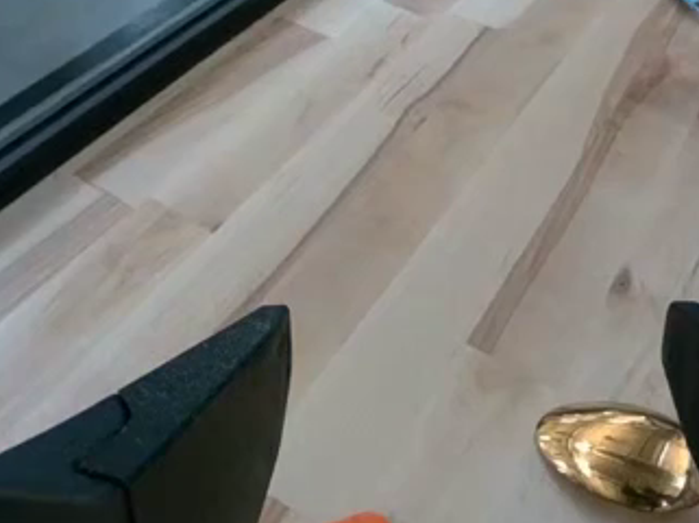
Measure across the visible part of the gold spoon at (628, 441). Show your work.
True size ≈ 3.8 cm
Edge pixels: (609, 500), (639, 409)
Apparent size = √((639 − 609)² + (500 − 409)²) = 96 px
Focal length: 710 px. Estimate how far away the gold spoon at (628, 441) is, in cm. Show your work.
Depth = focal length × true size / apparent size = 710 × 3.8 / 96 = 28.1 cm
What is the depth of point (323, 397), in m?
0.290
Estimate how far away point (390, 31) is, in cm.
46.1
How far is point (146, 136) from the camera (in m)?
0.388
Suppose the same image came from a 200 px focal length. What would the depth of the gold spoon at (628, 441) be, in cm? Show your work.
Depth = focal length × true size / apparent size = 200 × 3.8 / 96 = 7.9 cm
